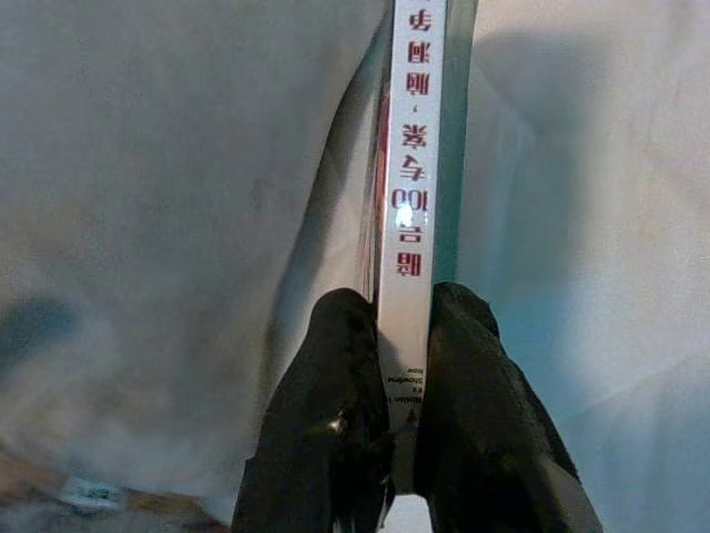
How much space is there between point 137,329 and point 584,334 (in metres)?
0.199

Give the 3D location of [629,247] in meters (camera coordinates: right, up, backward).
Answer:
(0.111, 0.007, -0.180)

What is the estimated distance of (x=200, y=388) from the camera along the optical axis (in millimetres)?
243

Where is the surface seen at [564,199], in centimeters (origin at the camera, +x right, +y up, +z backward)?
(9.5, 2.9, -20.3)

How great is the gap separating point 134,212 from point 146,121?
41mm

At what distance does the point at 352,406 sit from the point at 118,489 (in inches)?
10.00

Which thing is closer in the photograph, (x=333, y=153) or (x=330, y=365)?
(x=330, y=365)

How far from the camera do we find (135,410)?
0.229 m

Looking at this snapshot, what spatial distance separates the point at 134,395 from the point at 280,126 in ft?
0.523

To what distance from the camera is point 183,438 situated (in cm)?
24.8

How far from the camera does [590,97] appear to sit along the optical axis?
0.693 feet

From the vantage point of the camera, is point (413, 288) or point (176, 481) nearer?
point (413, 288)

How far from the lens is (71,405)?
0.215 metres

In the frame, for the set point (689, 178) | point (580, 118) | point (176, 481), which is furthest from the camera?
point (176, 481)

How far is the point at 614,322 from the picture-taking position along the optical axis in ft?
0.570

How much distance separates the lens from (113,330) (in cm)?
21.2

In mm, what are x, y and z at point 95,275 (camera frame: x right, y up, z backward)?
(-115, -5, -202)

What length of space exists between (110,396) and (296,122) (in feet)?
0.569

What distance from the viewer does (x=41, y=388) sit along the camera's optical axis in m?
0.209

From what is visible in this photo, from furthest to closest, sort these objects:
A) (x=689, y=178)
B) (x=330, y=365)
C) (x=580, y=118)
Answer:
(x=580, y=118)
(x=689, y=178)
(x=330, y=365)

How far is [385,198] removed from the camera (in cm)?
7.6
